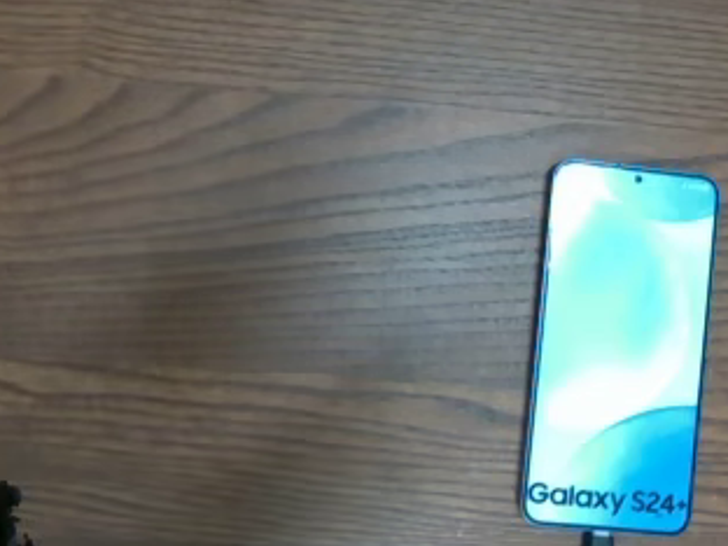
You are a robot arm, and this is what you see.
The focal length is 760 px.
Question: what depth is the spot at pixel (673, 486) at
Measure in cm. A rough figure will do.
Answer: 32

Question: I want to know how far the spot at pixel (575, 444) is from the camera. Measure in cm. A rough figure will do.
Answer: 32

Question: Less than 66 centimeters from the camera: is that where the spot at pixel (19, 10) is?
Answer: yes

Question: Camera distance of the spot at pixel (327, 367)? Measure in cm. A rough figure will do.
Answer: 33

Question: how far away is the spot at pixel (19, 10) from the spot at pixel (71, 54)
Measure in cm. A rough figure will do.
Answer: 3

